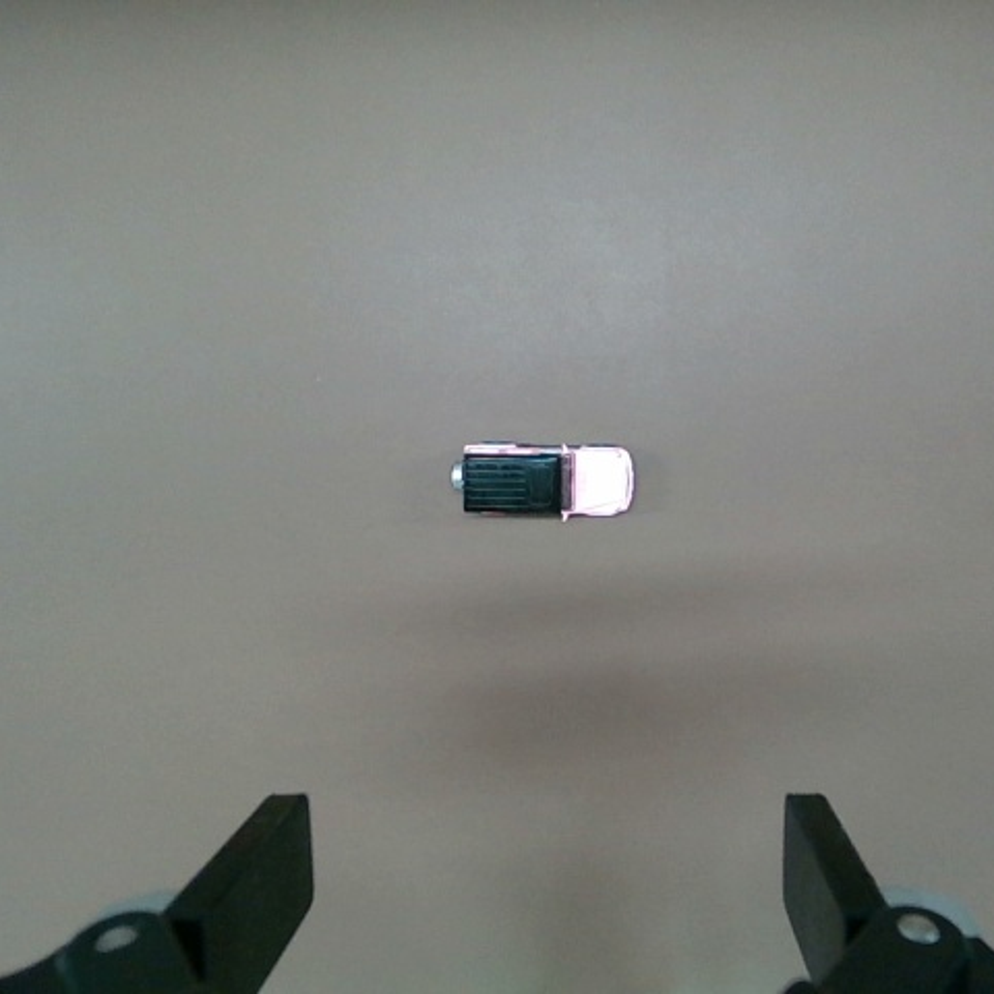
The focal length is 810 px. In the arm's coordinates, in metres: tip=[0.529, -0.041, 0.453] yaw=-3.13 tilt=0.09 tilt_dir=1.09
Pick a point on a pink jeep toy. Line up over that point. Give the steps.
Pink jeep toy: at (547, 481)
Going straight down, the gripper lands at: (611, 492)
Error right in the image ≈ -0.045 m
Error up in the image ≈ 0.012 m
Image right, in the arm's axes = (cos(yaw), sin(yaw)) = (cos(-3.13), sin(-3.13)) = (-1.000, -0.012)
Image up, in the arm's axes = (-sin(yaw), cos(yaw)) = (0.012, -1.000)
Move = error right × image right + error up × image up = -0.045 × (-1.000, -0.012) + 0.012 × (0.012, -1.000) = (0.045, -0.011) m
Goal = tip + move = (0.529, -0.041) + (0.045, -0.011) = (0.574, -0.052) m
Distance to move = √(0.045² + (-0.011)²) = 0.046 m
Lined up to begin with (within 0.02 m)? 0.046 ≥ 0.02, so no
